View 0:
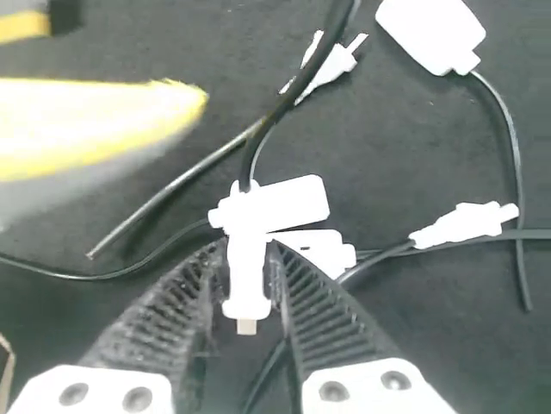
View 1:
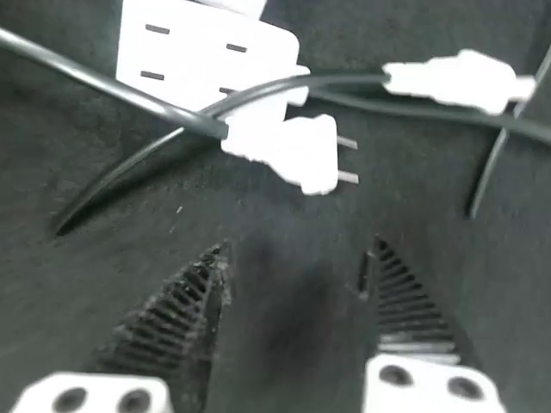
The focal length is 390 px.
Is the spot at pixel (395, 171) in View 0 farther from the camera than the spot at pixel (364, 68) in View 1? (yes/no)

Yes.

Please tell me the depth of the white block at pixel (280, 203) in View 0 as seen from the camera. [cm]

17.8

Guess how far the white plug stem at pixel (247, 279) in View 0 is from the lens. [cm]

12.1

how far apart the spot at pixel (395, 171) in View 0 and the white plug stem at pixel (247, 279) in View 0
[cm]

12.1

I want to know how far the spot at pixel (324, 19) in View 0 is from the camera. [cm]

21.8

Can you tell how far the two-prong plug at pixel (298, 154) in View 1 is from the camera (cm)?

11.9

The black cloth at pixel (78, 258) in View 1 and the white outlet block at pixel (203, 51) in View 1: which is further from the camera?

black cloth

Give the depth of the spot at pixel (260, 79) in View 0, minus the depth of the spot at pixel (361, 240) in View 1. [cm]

5.9

